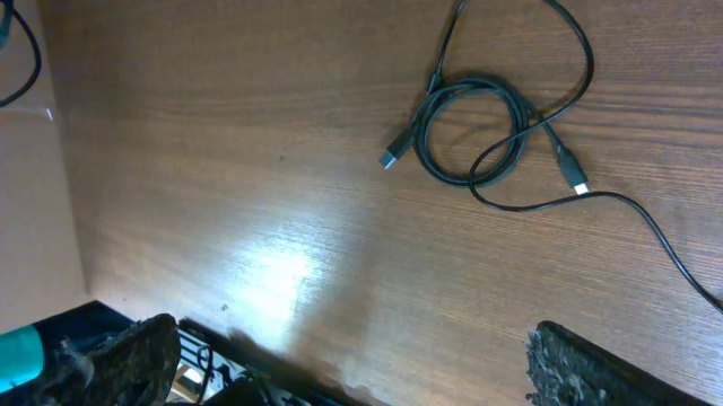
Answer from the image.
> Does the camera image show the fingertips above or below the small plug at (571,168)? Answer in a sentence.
The fingertips appear below the small plug at (571,168) in the camera image.
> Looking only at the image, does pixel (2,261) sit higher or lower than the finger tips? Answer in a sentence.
Pixel (2,261) is higher in the image.
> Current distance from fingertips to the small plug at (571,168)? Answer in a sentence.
I estimate 23.4 centimeters.
